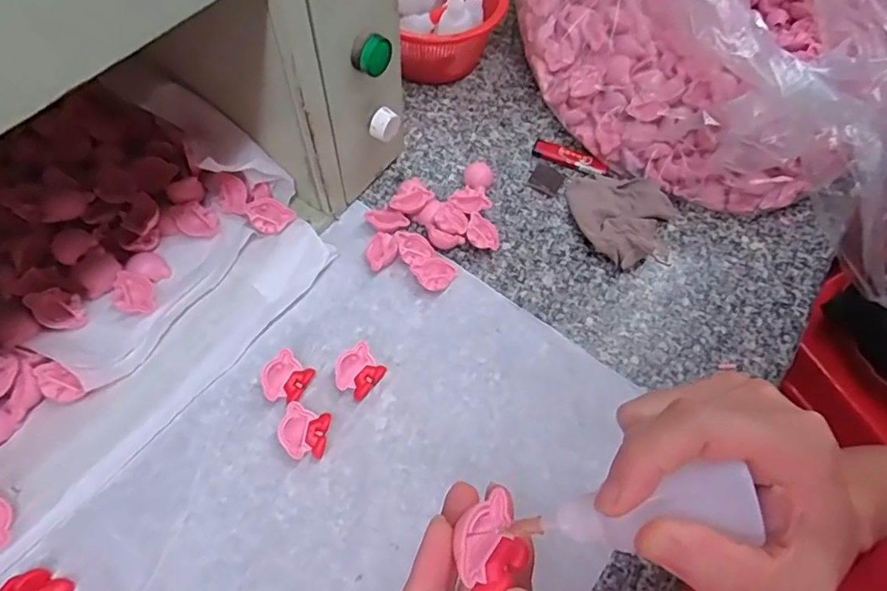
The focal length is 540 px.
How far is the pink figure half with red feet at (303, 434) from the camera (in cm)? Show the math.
Edge pixels: (296, 401), (297, 460)
Real size ≈ 4.2 cm
Size in pixels = sqrt((297 - 296)^2 + (460 - 401)^2) = 59 px
Depth = focal length * real size / size in pixels = 540 * 4.2 / 59 = 38.4 cm
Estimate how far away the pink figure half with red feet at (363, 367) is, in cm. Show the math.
Edge pixels: (370, 353), (338, 388)
Real size ≈ 3.6 cm
Size in pixels = sqrt((370 - 338)^2 + (388 - 353)^2) = 47 px
Depth = focal length * real size / size in pixels = 540 * 3.6 / 47 = 41.4 cm
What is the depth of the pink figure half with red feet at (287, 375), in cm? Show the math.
Edge pixels: (298, 361), (267, 400)
Real size ≈ 3.7 cm
Size in pixels = sqrt((298 - 267)^2 + (400 - 361)^2) = 50 px
Depth = focal length * real size / size in pixels = 540 * 3.7 / 50 = 40.0 cm
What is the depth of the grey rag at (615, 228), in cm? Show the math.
Edge pixels: (576, 178), (636, 263)
Real size ≈ 9.5 cm
Size in pixels = sqrt((636 - 576)^2 + (263 - 178)^2) = 104 px
Depth = focal length * real size / size in pixels = 540 * 9.5 / 104 = 49.3 cm
